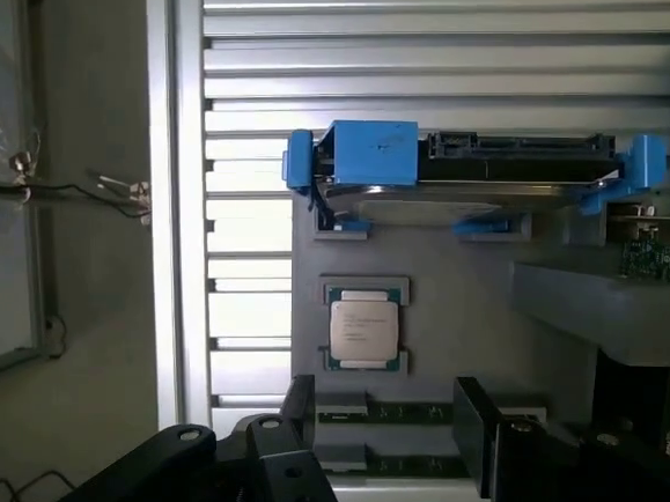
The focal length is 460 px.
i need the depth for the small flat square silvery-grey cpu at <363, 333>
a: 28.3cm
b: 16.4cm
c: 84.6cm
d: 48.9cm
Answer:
a: 28.3cm
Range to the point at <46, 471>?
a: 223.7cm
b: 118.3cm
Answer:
b: 118.3cm
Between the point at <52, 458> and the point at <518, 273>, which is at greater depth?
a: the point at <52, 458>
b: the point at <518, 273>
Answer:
a: the point at <52, 458>
